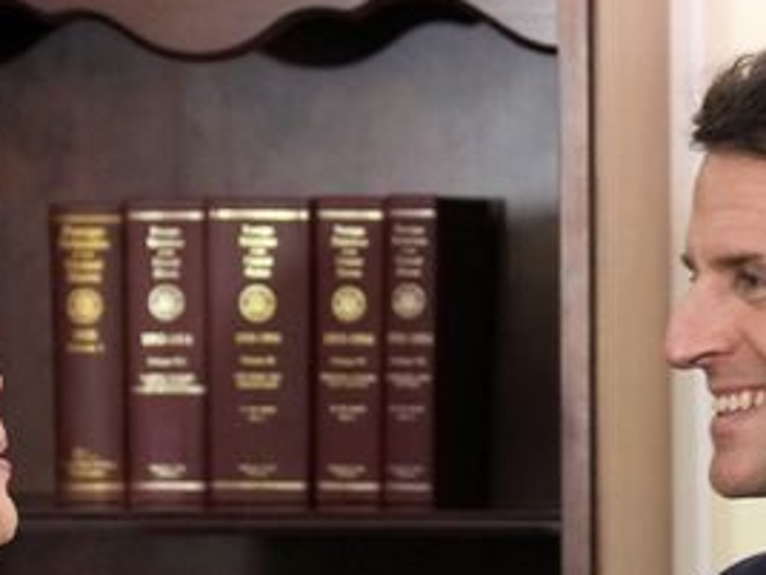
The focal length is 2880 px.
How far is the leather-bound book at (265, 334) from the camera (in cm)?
307.4
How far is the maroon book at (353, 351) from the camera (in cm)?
306.4
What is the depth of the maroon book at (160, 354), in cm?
308.8
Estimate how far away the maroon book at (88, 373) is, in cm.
310.9
